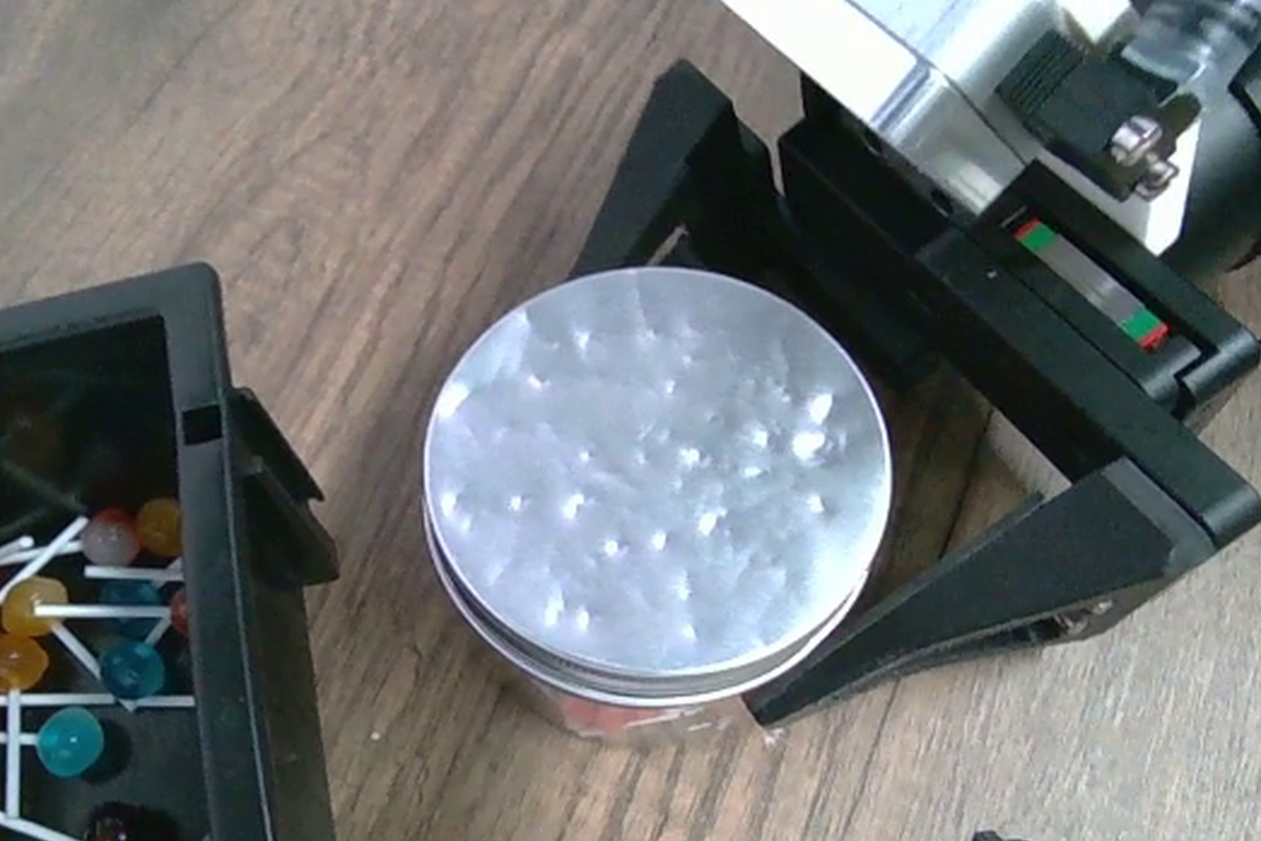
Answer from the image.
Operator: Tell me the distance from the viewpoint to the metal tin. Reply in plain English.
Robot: Roughly 16.1 cm.
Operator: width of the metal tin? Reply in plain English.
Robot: Approximately 7.8 cm.
